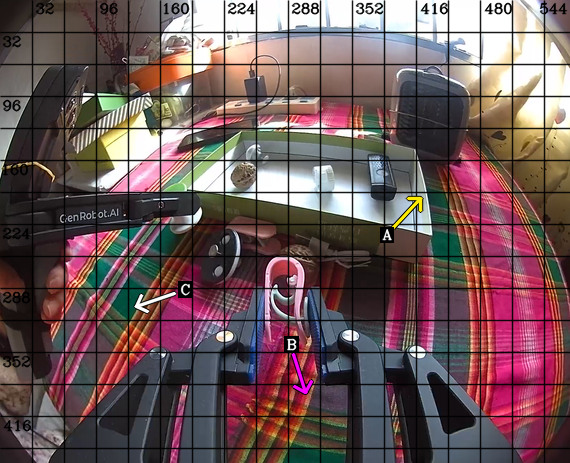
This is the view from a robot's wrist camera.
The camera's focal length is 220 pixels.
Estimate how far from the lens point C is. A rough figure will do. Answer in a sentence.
In this image, the depth of point C is roughly 159 mm.
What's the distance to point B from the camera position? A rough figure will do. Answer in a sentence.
The estimated depth of point B from the camera is 109 mm.
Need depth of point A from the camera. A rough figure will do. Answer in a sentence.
Point A appears at a camera distance of 184 mm.
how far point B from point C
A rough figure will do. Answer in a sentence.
The Euclidean distance from point B to point C measures 158 mm.
